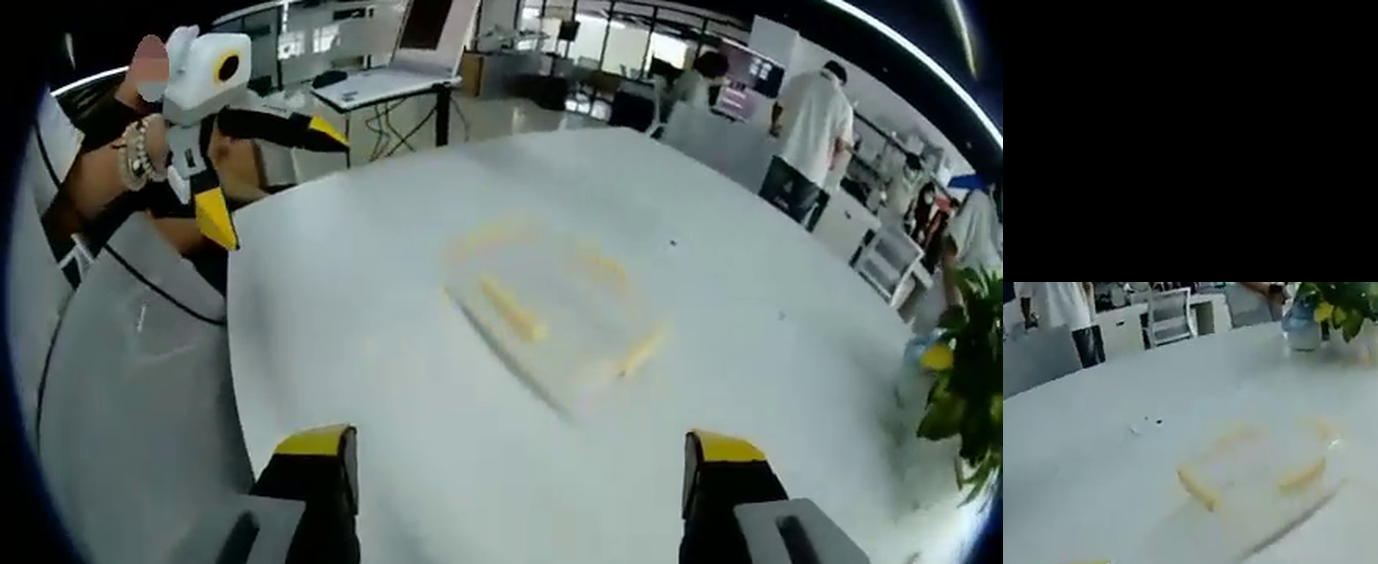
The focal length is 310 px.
(1) How much more distant than the surface at <1107, 483> is the surface at <1198, 423>? Round it.
Solution: 5 in.
(2) From the camera, how far is the potted plant at <1352, 297>? Round it.
Solution: 26 in.
(3) If I'm looking through this camera, how far away is the surface at <1320, 530>? Round it.
Solution: 11 in.
(4) Does the surface at <1347, 526> lie farther from the camera than the surface at <1362, 444>? Yes or no?
Solution: No.
